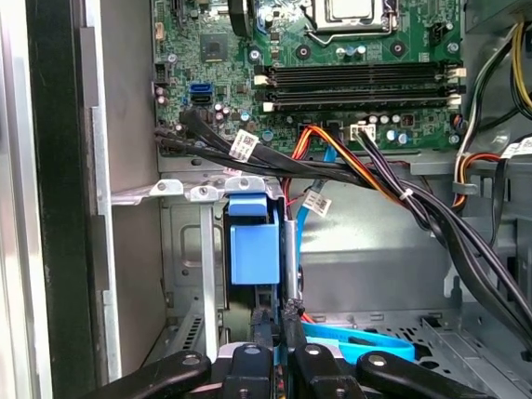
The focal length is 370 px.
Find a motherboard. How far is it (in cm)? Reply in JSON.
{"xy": [276, 43], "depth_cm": 29.1}
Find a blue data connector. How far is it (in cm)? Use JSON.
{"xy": [324, 331], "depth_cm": 19.5}
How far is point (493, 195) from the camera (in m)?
0.233
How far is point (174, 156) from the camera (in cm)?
30.4
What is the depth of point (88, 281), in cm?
14.7
